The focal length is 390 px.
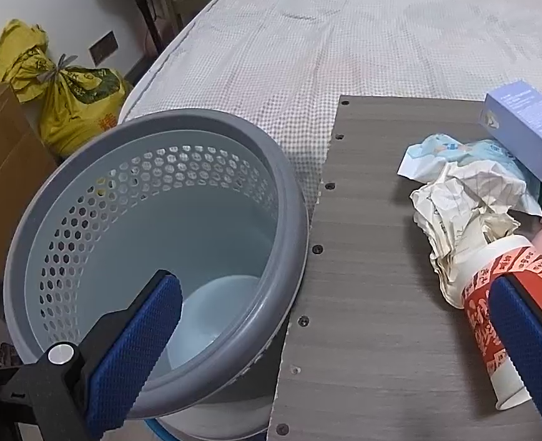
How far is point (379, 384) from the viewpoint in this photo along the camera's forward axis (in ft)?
0.656

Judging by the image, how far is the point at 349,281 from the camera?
0.244 m

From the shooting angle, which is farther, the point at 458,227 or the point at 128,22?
the point at 128,22

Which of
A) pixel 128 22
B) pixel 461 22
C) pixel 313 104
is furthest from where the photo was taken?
pixel 128 22

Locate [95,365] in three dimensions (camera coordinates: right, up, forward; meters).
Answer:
(-0.039, -0.032, 0.074)

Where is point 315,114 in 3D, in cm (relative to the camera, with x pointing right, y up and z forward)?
(5.7, 14.0, 49.2)

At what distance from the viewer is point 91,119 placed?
1.149 meters

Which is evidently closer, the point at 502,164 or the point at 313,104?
the point at 502,164

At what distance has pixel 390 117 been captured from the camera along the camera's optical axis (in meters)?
0.326

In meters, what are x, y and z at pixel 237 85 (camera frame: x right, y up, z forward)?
(-0.055, 0.204, 0.563)

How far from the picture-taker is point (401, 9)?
642mm

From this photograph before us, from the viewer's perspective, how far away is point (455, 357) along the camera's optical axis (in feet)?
0.646

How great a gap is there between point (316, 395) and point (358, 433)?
0.109 ft

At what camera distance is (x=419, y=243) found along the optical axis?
9.73 inches

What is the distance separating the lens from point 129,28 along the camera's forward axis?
1546 mm

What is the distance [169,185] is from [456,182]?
11.38 inches

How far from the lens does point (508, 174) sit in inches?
8.70

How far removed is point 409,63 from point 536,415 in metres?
0.514

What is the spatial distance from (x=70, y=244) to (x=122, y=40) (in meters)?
1.526

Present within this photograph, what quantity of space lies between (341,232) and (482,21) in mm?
600

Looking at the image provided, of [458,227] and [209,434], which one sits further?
[209,434]

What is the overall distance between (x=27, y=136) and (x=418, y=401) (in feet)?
3.542

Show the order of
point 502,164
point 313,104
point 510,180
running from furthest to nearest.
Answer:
point 313,104 → point 502,164 → point 510,180
